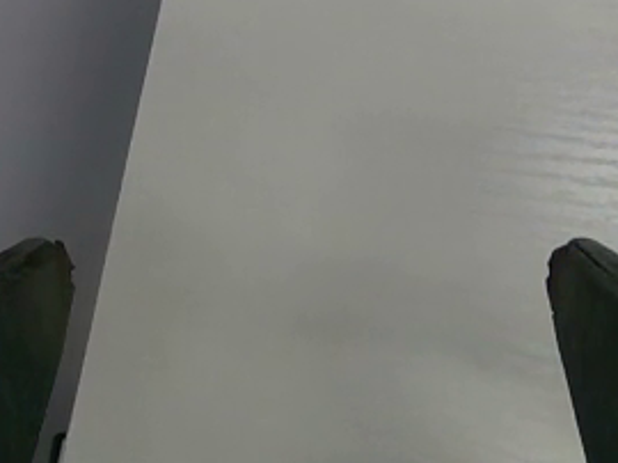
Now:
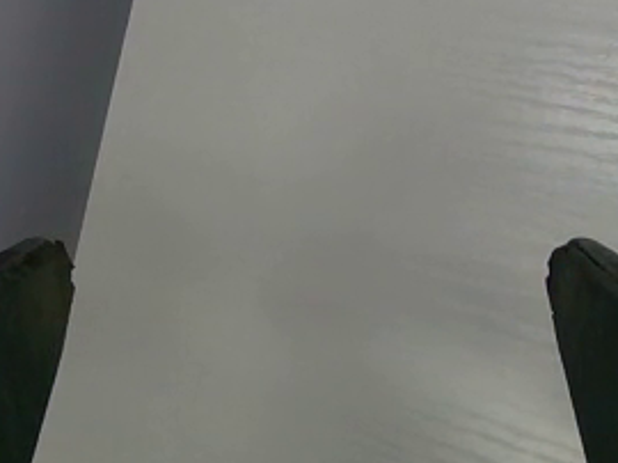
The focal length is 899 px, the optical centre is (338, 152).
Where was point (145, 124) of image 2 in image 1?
[164, 162]
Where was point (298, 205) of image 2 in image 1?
[308, 233]
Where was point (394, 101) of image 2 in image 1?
[395, 134]
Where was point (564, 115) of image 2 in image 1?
[551, 142]
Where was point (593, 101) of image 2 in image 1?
[578, 129]
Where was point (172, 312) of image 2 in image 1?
[191, 338]
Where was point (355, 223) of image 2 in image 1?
[361, 248]
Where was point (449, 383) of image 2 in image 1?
[452, 396]
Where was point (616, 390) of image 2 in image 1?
on the gripper
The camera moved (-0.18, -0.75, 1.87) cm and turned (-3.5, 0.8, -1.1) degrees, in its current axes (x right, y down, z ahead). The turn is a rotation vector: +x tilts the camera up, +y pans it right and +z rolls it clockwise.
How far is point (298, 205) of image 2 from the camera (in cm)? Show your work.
Match in image 1: (308, 233)
Lens distortion: small
Without the rotation = (308, 233) rotated by (3.5, -0.8, 1.1) degrees = (295, 177)
Disparity in y = 177 - 205 = -28 px
Pixels from centre = 177 - 152 = 25 px
Depth = (focal length * move down - pixels from centre * move ahead) / disparity = (899 * (-0.75) - 25 * 1.87) / (-28) = (-674.25 - 46.75) / (-28) = -721 / (-28) = 25.8 cm
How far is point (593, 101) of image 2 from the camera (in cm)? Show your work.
Match in image 1: (578, 129)
Lens distortion: small
Without the rotation = (578, 129) rotated by (3.5, -0.8, 1.1) degrees = (566, 79)
Disparity in x = 566 - 593 = -27 px
Pixels from centre = 566 - 338 = 228 px
Depth = (focal length * move right - pixels from centre * move ahead) / disparity = (899 * (-0.18) - 228 * 1.87) / (-27) = (-161.82 - 426.36) / (-27) = -588.18 / (-27) = 21.8 cm
